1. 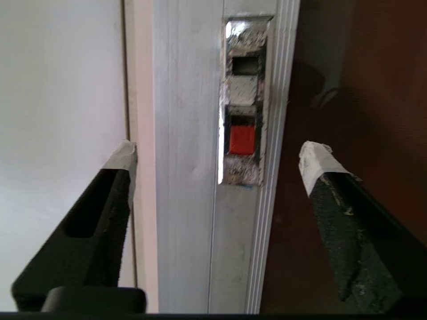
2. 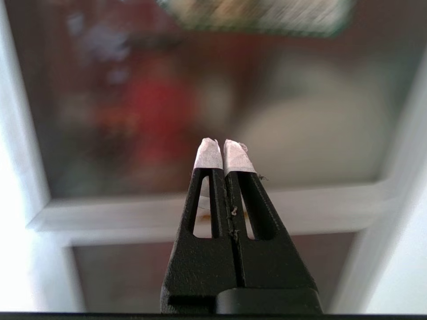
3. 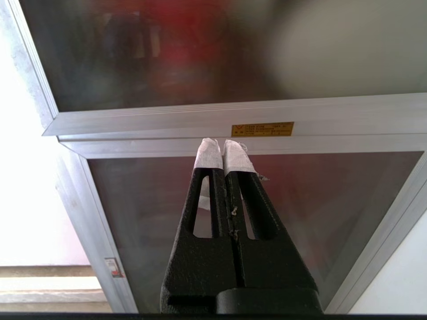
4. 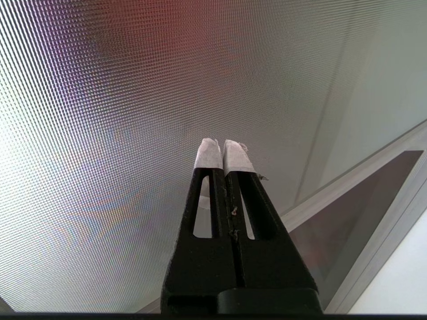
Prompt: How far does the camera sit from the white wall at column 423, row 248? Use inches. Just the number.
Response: 23.2

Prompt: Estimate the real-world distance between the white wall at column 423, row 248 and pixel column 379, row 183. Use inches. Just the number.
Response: 7.5

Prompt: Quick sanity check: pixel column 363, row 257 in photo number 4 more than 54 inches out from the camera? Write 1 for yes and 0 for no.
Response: 0

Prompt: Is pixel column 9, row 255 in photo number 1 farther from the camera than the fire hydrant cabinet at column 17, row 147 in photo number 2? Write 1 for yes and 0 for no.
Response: 1

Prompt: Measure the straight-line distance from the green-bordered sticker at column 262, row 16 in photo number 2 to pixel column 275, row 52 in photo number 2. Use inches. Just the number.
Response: 1.9

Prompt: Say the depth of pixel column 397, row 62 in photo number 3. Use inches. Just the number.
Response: 14.9

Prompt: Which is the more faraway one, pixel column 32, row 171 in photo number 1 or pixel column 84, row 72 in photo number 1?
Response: pixel column 32, row 171 in photo number 1

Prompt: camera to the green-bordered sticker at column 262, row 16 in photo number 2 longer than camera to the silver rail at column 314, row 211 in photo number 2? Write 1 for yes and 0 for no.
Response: 0

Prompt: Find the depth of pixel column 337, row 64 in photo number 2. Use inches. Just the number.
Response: 15.7

